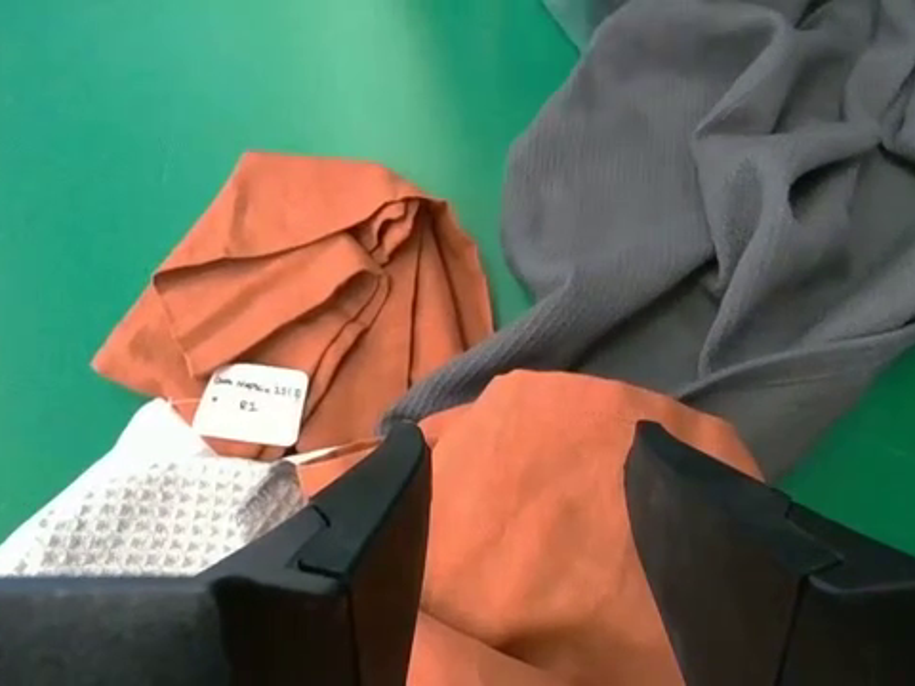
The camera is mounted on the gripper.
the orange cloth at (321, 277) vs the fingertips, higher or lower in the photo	higher
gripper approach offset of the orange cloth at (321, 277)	19.2 centimeters
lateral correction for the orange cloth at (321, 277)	8.1 centimeters to the left
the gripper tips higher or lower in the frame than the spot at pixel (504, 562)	higher
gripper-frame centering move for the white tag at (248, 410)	11.2 centimeters to the left and 6.8 centimeters down
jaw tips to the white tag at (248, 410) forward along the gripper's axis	16.0 centimeters
